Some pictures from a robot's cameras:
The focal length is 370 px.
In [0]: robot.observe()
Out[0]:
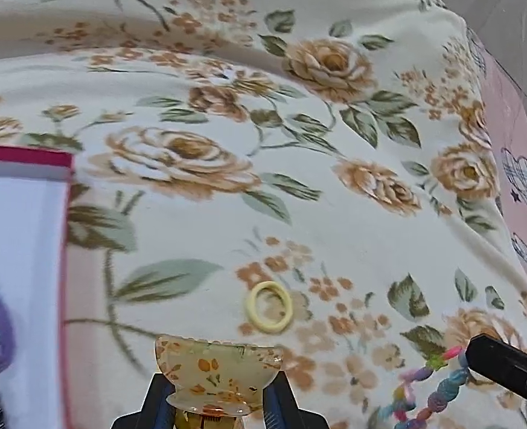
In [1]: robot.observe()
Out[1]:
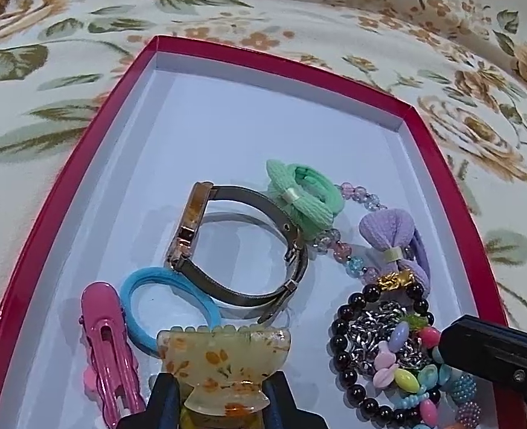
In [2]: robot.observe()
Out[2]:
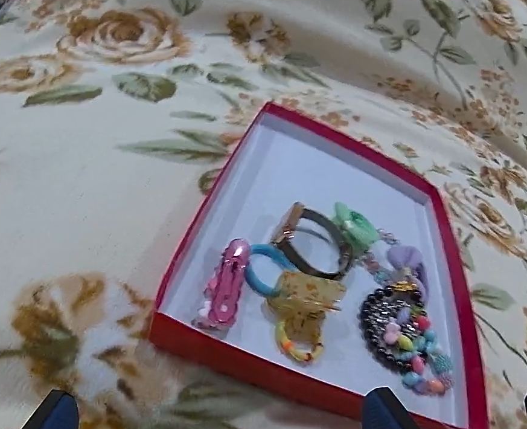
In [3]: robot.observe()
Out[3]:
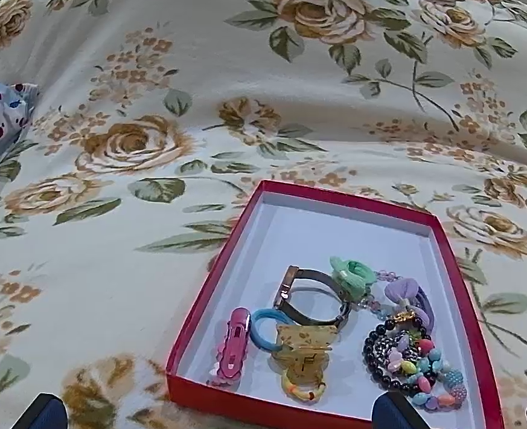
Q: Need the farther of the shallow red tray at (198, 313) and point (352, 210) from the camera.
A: point (352, 210)
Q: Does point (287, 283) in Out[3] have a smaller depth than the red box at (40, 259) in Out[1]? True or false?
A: False
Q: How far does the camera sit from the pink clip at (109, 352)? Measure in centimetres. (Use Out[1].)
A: 11.1
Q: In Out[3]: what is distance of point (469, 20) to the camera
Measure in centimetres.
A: 59.1
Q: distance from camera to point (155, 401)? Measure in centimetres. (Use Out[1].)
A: 9.0
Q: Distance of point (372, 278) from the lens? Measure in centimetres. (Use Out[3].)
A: 30.7
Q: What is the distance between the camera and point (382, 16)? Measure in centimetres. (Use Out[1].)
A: 46.5
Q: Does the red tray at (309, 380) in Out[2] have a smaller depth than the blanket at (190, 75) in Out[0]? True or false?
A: True
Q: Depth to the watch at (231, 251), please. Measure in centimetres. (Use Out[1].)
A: 16.7
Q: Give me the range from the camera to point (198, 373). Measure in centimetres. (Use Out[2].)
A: 17.2
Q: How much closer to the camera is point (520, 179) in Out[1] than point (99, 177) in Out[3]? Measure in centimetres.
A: 21.2
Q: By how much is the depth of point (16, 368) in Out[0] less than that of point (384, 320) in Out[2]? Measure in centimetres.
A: 8.3
